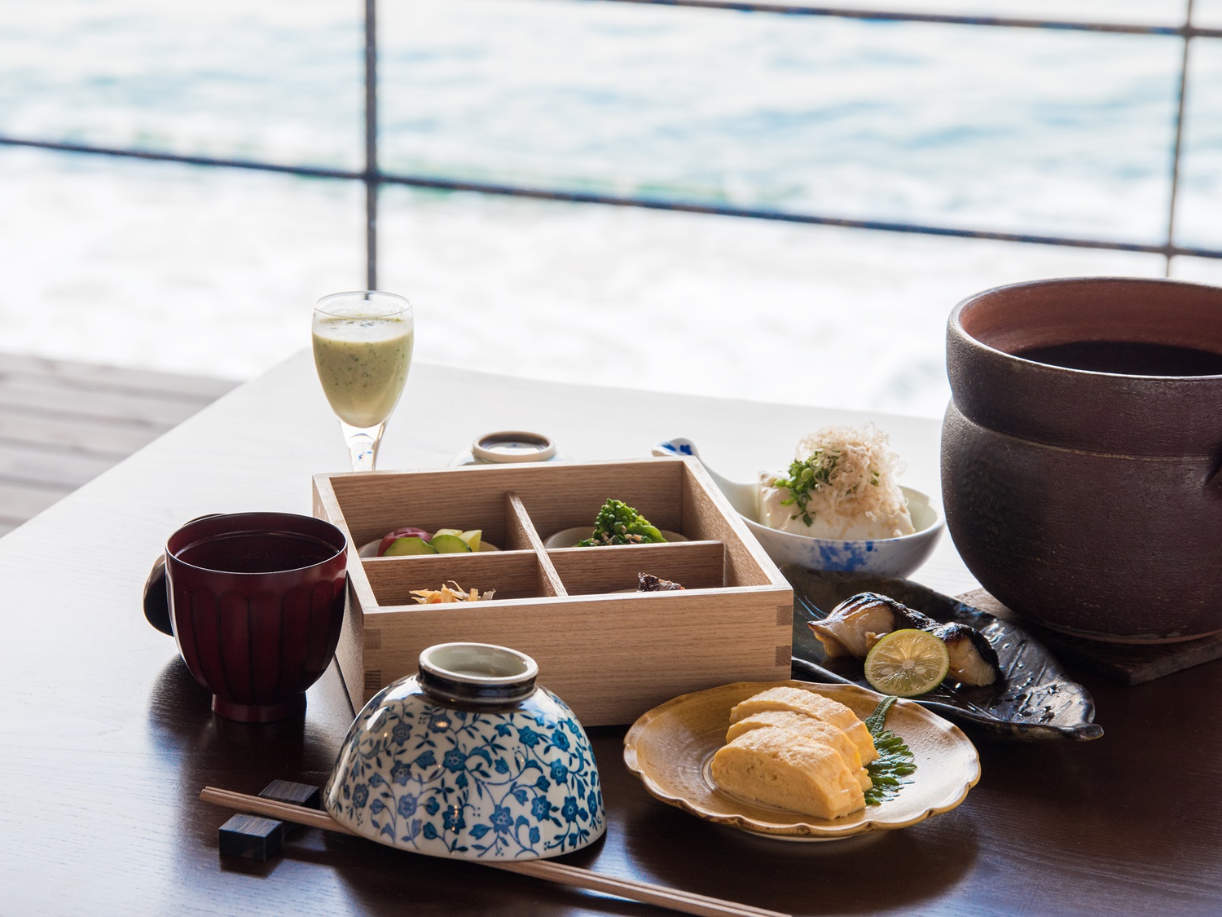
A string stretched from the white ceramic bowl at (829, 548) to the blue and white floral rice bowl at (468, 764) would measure 0.339 m.
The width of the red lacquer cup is 0.090 m.
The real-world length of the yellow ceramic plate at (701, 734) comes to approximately 0.155 m.
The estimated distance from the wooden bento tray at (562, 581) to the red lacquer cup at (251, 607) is 0.169 m.
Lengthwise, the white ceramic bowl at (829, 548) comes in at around 0.161 m.
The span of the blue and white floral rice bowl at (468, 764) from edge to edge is 0.103 m.
